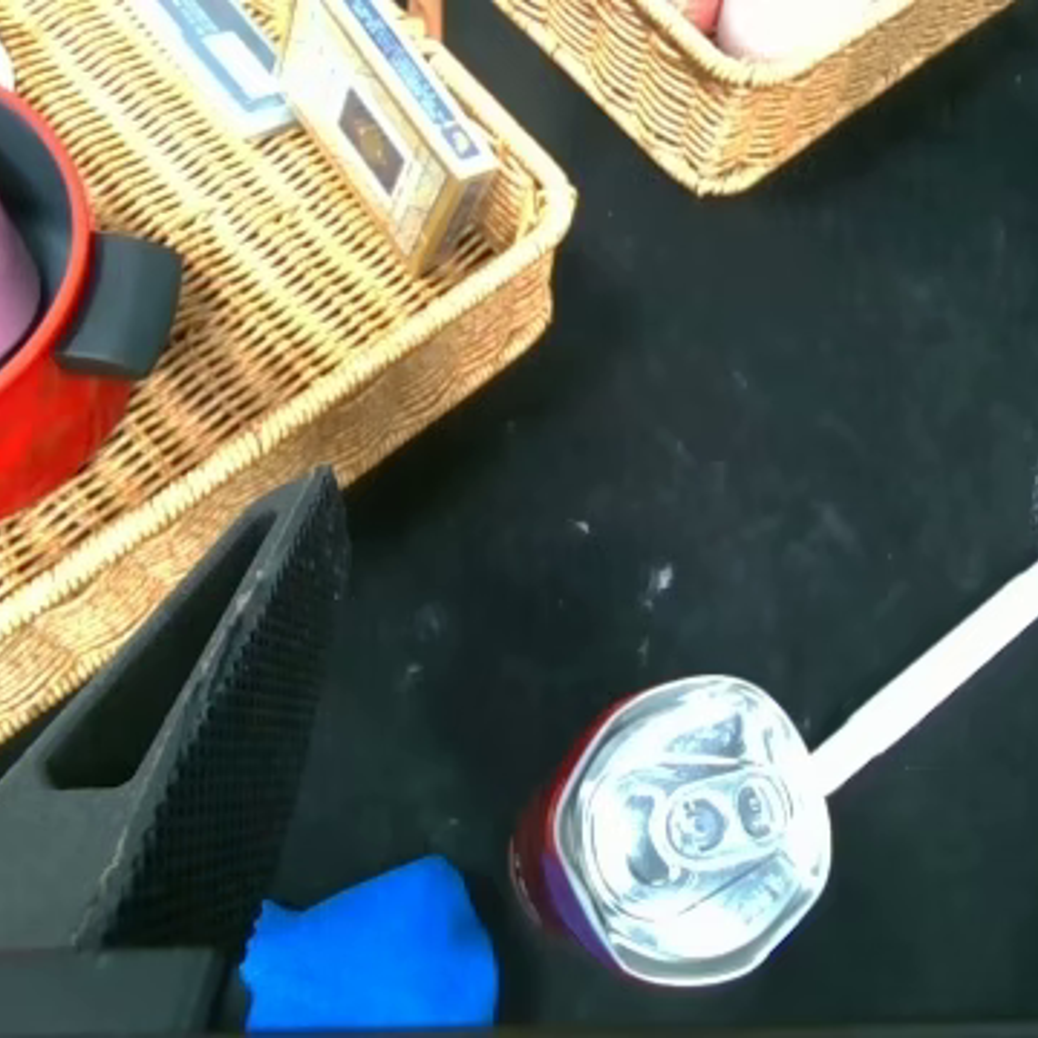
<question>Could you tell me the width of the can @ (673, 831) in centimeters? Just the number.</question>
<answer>5.1</answer>
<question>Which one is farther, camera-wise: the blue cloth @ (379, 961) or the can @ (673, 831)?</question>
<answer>blue cloth</answer>
